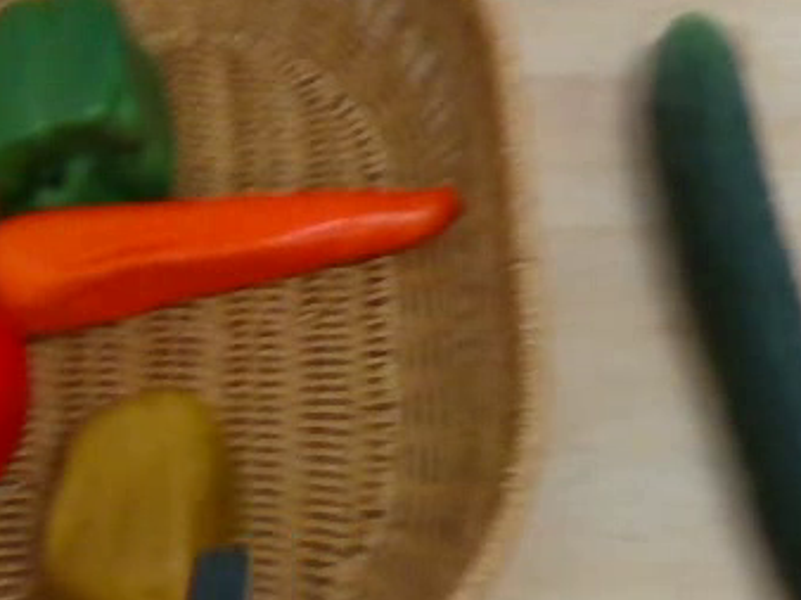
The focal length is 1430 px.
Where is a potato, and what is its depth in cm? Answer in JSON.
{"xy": [129, 515], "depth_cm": 44.5}
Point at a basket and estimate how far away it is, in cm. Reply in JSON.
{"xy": [354, 1], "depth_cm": 56.6}
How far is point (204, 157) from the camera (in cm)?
56.3
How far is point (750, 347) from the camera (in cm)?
49.7
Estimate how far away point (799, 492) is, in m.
0.475
